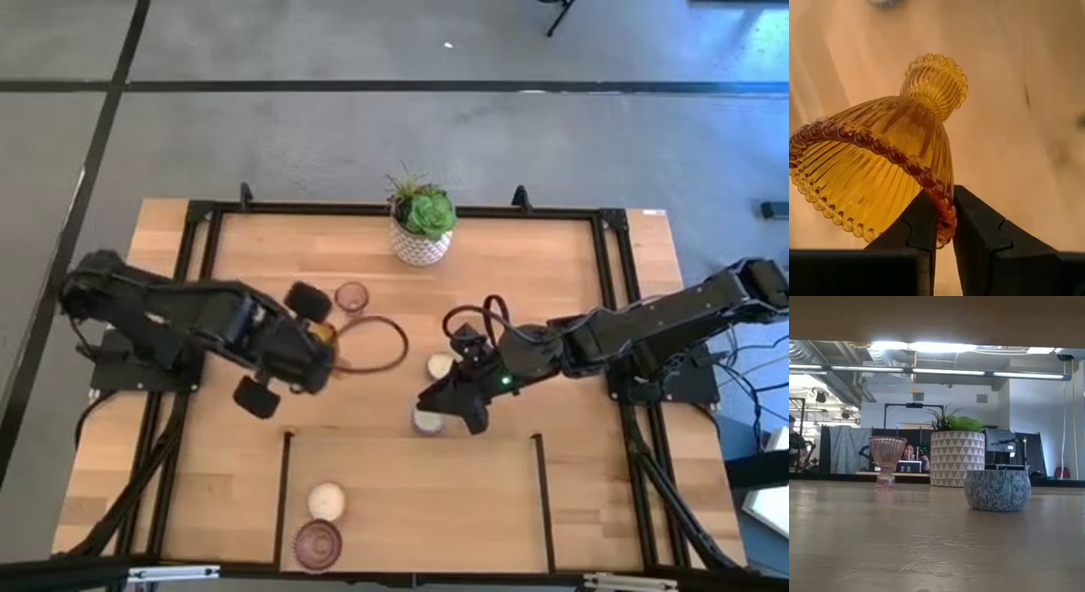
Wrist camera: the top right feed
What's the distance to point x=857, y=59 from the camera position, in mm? 387
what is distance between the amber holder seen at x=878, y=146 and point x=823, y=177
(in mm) 53
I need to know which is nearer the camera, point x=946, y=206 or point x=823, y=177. point x=946, y=206
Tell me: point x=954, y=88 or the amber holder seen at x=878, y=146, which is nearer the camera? amber holder seen at x=878, y=146
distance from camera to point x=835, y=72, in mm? 397
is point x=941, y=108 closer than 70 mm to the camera No
